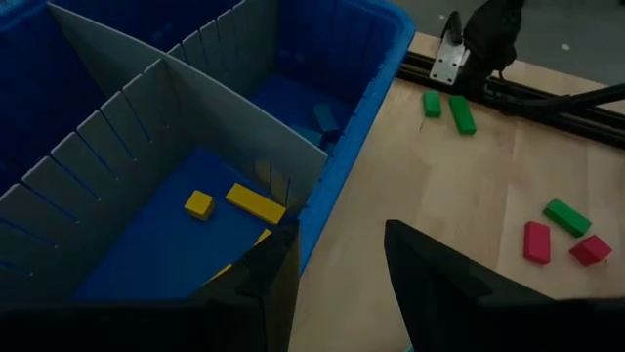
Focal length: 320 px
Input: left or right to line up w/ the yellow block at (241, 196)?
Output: Left
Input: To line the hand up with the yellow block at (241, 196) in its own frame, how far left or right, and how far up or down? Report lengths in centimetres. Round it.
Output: 12 cm left and 13 cm down
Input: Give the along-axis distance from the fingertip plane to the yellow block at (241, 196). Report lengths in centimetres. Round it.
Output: 34 cm
